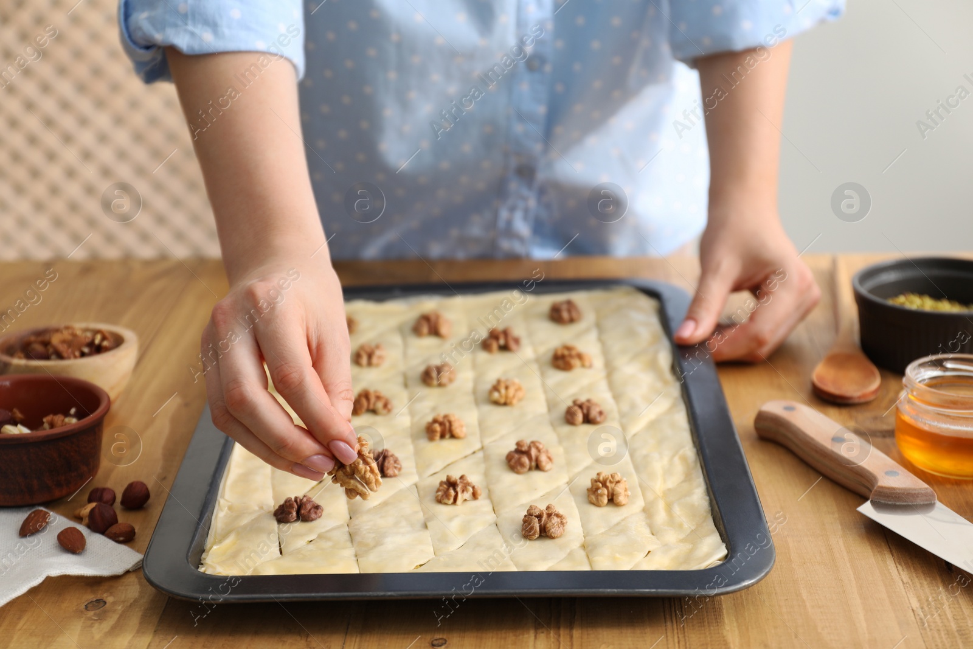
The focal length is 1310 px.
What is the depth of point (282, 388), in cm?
58.1
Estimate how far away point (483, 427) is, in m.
0.730
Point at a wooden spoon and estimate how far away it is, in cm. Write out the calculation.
Position in the image: (846, 352)
Edges: (836, 255), (848, 403)
Span in the image = √((848 − 836)² + (403 − 255)²) = 148 px
Real span ≈ 8.7 cm
Distance from the camera = focal length × real span / span in the image = 1310 × 8.7 / 148 = 77.0 cm
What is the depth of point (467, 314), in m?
0.844
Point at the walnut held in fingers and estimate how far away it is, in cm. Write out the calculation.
Position in the image: (358, 474)
Edges: (349, 499), (367, 440)
Span in the image = √((367 − 349)² + (499 − 440)²) = 62 px
Real span ≈ 2.9 cm
Distance from the camera = focal length × real span / span in the image = 1310 × 2.9 / 62 = 61.3 cm
